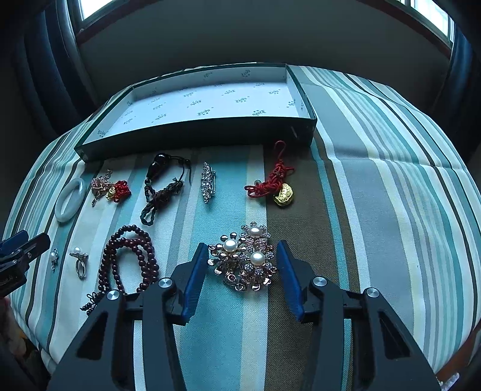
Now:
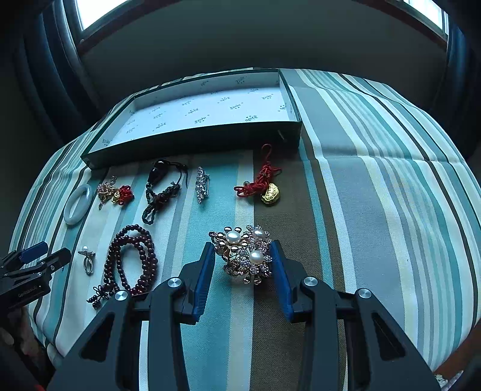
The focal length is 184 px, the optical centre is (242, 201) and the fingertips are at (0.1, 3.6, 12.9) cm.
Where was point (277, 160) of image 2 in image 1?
[289, 158]
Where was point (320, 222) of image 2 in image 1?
[335, 225]
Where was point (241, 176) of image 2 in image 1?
[251, 174]
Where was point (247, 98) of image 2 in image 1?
[253, 92]
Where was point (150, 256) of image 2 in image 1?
[150, 262]
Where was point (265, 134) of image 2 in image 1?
[275, 131]
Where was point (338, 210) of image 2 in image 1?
[353, 213]
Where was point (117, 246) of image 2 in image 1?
[112, 249]
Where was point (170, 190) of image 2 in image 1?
[172, 187]
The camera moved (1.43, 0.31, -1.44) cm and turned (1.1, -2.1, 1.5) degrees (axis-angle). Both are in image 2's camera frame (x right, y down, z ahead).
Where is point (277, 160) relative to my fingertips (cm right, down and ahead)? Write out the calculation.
Same point in image 1: (289, 158)
Lens distortion: small
Without the rotation = (289, 158) rotated by (-1.1, 2.1, -1.5) degrees = (295, 160)
Shift in x = 295 - 277 = 18 px
Pixels from centre = 295 - 242 = 53 px
Depth = (focal length * move right - pixels from centre * move ahead) / shift = (184 * 1.43 - 53 * (-1.44)) / 18 = (263.12 - (-76.32)) / 18 = 339.44 / 18 = 18.9 cm
Right of the camera = (x - centre x) * depth / focal length = (277 - 242) * 18.9 / 184 = 3.6 cm
Down from the camera = (y - centre y) * depth / focal length = (160 - 201) * 18.9 / 184 = -4.2 cm
From the fingertips = (right, down, depth) - fingertips = (3.6, -4.2, 18.9) - (0.1, 3.6, 12.9) = (3.5, -7.8, 6.0) cm
If I closed now, would that point be between the fingertips? no
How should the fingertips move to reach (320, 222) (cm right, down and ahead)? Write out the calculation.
Same point in image 1: (335, 225)
Lens distortion: too large to triangulate
Depth ≈ 14.1 cm
Right of the camera ≈ 6.4 cm
Down from the camera ≈ 1.7 cm
From the fingertips = (right, down, depth) - fingertips = (6.4, 1.7, 14.1) - (0.1, 3.6, 12.9) = (6.3, -1.9, 1.2) cm
If I closed now, would that point be between the fingertips? no
